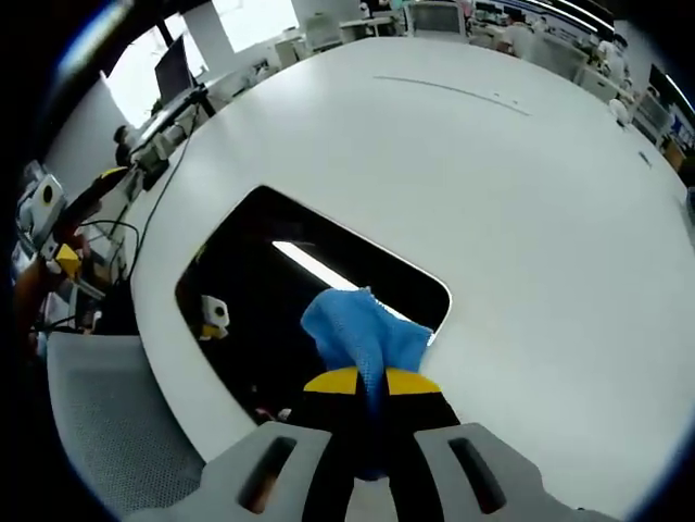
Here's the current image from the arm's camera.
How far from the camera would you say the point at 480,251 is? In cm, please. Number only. 15.2
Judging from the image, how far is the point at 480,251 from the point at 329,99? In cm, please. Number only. 34.4
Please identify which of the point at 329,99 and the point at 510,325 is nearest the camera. point at 510,325
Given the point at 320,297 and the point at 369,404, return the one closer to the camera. point at 369,404
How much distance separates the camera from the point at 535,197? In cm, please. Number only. 16.3
